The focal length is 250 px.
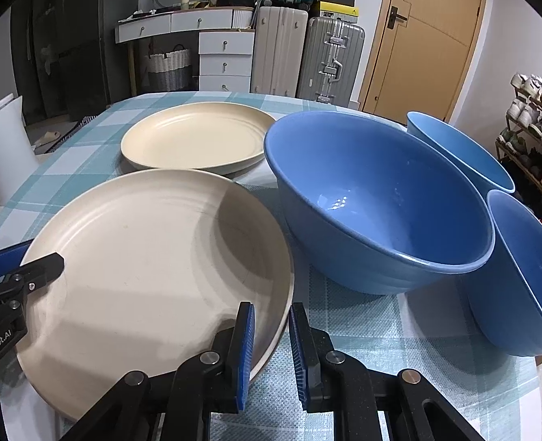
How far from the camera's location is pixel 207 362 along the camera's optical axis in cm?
7.0

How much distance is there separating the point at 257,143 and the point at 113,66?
2.20m

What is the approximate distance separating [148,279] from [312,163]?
16.3cm

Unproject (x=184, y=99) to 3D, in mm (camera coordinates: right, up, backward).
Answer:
(-188, 271, -482)

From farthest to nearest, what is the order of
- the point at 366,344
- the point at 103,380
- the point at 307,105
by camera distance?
the point at 307,105 → the point at 366,344 → the point at 103,380

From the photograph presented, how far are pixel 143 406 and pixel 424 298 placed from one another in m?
0.22

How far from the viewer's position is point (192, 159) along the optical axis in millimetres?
298

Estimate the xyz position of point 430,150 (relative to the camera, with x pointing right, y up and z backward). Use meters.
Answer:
(0.153, 0.072, -0.199)

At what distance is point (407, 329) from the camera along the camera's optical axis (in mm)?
165

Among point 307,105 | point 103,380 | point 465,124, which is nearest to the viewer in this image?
point 103,380

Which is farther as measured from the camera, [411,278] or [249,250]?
[249,250]

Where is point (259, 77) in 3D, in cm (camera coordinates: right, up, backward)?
(-8.3, 106.8, -163.7)

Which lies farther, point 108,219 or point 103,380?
point 108,219

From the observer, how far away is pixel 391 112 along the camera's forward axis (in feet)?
7.45

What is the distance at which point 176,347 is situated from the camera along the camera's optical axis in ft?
0.42

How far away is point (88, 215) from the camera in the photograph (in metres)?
0.18

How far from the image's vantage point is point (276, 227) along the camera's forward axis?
0.16m

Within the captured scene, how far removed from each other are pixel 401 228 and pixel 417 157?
73 mm

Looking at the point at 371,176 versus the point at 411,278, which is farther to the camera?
the point at 371,176

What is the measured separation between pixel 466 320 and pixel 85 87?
2.65 m

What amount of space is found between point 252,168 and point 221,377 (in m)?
0.25

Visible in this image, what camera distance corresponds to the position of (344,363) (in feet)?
0.22

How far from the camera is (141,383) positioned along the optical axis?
0.06 meters
